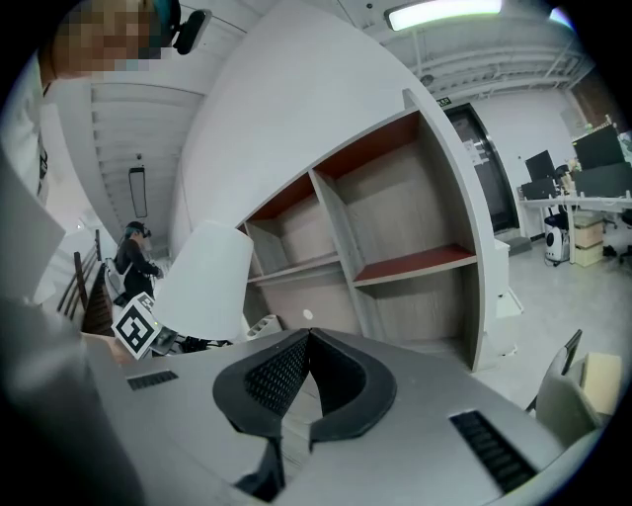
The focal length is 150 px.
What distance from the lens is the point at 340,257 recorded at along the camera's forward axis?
1.098 feet

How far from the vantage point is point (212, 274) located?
0.19 m

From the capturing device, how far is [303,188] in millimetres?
414

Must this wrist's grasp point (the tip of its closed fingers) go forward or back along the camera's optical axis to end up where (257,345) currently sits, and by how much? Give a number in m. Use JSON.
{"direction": "back", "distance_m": 0.025}

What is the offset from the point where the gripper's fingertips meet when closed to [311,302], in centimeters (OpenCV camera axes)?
(-0.7, 15.4, 48.9)

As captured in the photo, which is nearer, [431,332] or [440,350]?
[440,350]

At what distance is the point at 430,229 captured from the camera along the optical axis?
0.32m

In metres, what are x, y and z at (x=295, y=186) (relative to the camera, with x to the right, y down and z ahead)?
(-0.052, -0.179, 0.384)

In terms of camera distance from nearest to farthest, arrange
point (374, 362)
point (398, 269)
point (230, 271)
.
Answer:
point (374, 362), point (230, 271), point (398, 269)

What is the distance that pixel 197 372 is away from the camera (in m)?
0.05

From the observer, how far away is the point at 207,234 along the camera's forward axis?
0.20 metres

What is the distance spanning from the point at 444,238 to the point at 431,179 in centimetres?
15.0

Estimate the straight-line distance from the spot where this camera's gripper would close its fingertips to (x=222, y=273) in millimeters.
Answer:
166

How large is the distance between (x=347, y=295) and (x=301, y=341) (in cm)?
42.4

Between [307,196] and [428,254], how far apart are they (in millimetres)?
395

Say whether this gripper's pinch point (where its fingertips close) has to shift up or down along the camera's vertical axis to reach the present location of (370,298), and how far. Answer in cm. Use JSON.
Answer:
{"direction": "down", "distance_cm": 7.9}

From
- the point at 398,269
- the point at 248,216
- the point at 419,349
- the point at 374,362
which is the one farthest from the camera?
the point at 248,216

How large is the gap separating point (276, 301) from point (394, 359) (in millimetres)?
749

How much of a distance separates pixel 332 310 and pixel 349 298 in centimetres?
9.6

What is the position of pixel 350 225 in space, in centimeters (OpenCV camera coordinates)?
(9.8, -7.4, 40.7)

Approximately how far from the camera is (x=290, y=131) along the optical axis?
1.520 feet

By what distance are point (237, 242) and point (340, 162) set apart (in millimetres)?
294

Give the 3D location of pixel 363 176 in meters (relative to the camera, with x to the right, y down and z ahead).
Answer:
(0.136, -0.212, 0.380)

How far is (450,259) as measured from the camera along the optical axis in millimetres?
221

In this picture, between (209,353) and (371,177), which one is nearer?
(209,353)

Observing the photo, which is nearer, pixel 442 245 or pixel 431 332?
pixel 442 245

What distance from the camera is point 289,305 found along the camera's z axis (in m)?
0.68
